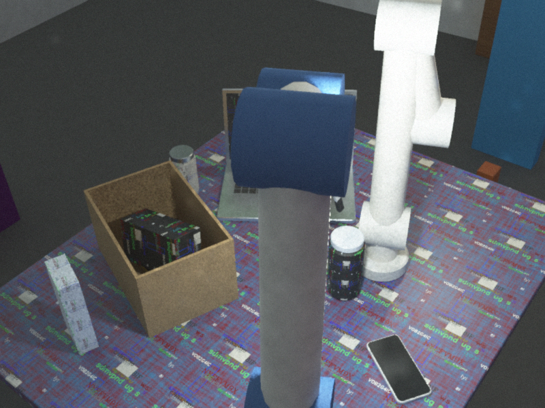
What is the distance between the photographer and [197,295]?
1324 millimetres

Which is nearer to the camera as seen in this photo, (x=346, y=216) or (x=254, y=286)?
(x=254, y=286)

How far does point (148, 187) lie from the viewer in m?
1.489

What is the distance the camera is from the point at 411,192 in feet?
5.404

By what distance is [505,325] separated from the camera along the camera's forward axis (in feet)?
4.352

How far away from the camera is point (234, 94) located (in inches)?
64.57

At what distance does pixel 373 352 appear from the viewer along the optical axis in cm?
127.4

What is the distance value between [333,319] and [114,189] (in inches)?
21.35

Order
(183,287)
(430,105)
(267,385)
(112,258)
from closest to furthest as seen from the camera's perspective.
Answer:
(267,385) < (430,105) < (183,287) < (112,258)

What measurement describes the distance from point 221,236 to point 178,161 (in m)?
0.317

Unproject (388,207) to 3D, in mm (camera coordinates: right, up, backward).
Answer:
(229, -7, -1316)

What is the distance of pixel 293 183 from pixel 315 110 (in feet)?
0.263

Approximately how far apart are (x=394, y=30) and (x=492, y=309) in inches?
24.54

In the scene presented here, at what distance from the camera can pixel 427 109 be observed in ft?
3.877

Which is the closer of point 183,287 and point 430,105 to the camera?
point 430,105

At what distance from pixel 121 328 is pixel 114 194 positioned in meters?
0.295

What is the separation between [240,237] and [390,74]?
0.570 m

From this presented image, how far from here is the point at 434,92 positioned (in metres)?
1.169

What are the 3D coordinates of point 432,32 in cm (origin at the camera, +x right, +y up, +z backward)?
(25.3, 27.1, -105.8)

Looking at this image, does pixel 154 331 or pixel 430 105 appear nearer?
pixel 430 105

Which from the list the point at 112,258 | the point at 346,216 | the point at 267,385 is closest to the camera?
the point at 267,385

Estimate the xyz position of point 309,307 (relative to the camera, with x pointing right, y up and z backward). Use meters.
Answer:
(0.045, -0.126, -0.817)

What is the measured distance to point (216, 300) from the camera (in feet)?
4.475
